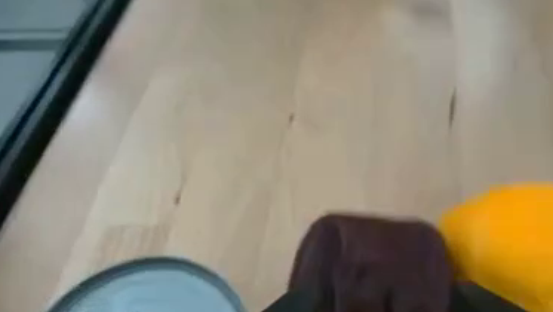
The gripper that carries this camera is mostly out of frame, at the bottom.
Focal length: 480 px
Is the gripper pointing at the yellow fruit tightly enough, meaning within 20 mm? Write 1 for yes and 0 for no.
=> 0
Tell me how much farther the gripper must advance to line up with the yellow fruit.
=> 50 mm in the pointing direction.
